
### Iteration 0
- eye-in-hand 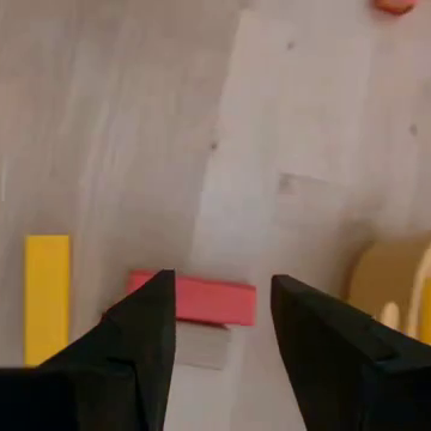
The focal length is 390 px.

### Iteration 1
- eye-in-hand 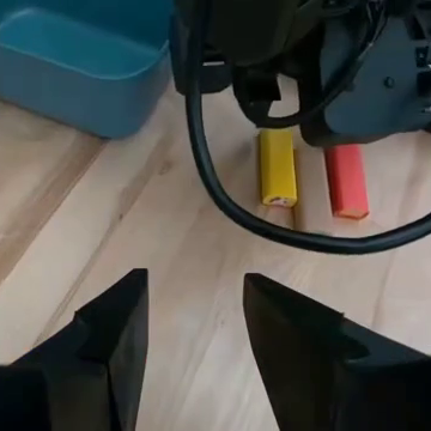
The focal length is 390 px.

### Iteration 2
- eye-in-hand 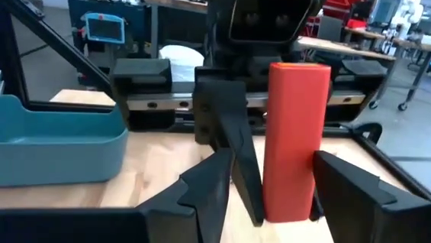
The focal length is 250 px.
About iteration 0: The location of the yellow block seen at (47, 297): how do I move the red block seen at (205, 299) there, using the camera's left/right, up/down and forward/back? 8.9 cm left, 0.3 cm up and 1.2 cm back
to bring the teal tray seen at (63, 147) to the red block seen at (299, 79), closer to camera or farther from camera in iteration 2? closer
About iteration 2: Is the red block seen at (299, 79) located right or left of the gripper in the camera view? right
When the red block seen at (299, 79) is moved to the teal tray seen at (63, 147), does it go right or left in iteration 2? left
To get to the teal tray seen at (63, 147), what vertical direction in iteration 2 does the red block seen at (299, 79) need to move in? down
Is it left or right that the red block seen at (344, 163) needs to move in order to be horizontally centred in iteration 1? left
